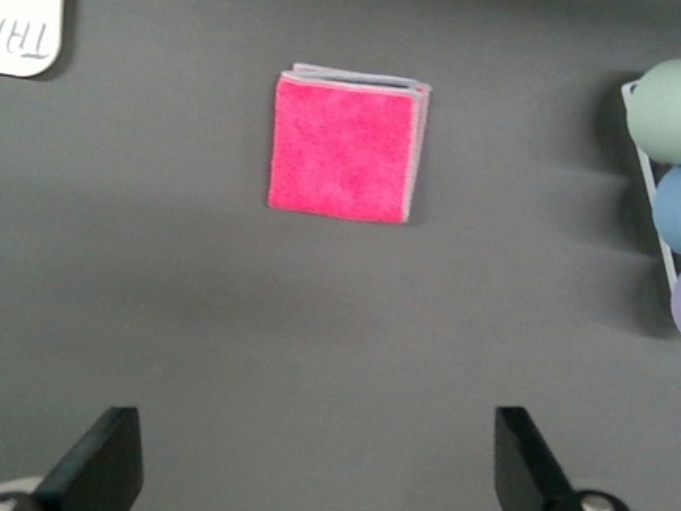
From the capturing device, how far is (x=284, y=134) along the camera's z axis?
0.502m

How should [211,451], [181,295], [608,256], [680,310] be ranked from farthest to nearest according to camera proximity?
[211,451]
[181,295]
[608,256]
[680,310]

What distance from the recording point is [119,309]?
0.567 m

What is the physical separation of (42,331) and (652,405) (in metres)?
0.573

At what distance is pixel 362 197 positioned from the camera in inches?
20.15

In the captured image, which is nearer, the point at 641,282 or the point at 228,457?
the point at 641,282

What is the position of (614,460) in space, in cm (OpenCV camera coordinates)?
(25.8, 19.2, 57.4)

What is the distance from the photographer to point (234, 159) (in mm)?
525

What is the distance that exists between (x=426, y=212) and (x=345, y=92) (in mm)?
125

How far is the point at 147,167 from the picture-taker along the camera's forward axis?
1.746ft

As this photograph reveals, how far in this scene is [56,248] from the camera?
1.826ft

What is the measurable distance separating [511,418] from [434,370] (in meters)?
0.426

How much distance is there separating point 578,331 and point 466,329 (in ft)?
0.330

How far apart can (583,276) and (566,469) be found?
190mm

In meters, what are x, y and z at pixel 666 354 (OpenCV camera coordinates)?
(0.294, 0.089, 0.546)

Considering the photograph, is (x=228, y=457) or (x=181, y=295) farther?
(x=228, y=457)

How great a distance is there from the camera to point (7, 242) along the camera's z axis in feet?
1.831

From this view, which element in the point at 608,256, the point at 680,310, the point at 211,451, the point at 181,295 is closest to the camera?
the point at 680,310

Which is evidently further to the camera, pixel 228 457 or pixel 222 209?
pixel 228 457

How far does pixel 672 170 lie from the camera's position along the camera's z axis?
446mm

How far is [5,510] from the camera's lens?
11.0 centimetres

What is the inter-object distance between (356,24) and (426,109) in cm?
9.2

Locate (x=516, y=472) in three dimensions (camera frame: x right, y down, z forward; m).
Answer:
(0.038, 0.046, 0.131)
